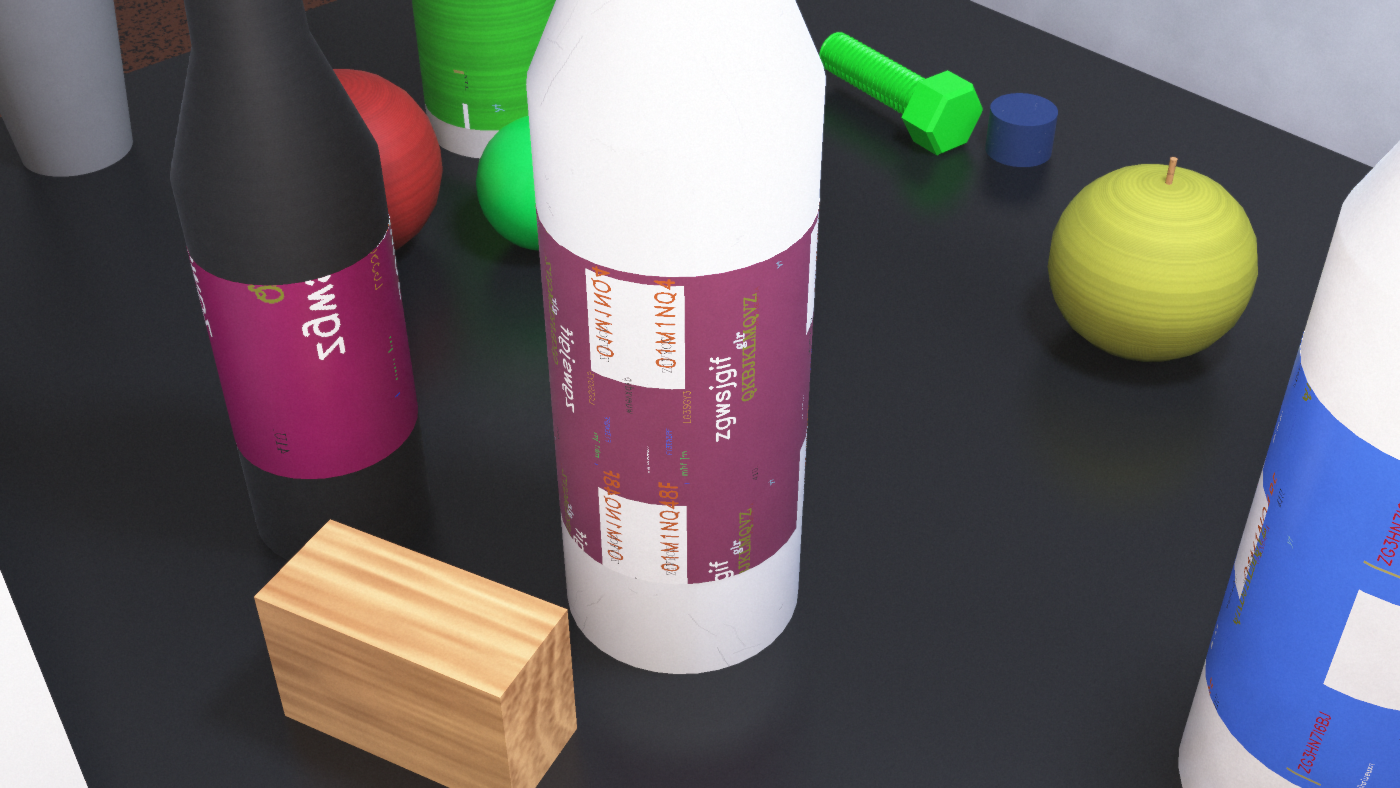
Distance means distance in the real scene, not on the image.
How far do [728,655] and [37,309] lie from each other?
336 millimetres

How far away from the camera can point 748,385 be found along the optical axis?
16.60 inches

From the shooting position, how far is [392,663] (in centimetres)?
42.9

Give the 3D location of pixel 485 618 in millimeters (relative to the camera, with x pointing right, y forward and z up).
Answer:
(-60, 436, -62)

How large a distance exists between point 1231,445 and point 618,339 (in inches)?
10.64

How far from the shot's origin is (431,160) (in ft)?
2.093

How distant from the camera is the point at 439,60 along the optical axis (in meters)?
0.704

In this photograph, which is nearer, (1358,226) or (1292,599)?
(1358,226)

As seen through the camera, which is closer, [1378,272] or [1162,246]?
[1378,272]

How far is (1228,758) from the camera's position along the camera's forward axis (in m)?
0.424

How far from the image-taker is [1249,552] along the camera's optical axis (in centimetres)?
39.9

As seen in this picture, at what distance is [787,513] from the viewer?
18.43 inches

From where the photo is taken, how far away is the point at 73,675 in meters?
0.488

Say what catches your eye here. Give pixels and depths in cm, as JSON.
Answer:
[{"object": "bolt", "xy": [920, 101], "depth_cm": 71.9}]

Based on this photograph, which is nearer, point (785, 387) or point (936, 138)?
point (785, 387)

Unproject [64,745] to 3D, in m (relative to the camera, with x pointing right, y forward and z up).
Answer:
(-0.131, 0.323, -0.072)

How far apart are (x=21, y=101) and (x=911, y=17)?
0.444m

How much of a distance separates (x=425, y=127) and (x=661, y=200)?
286 mm
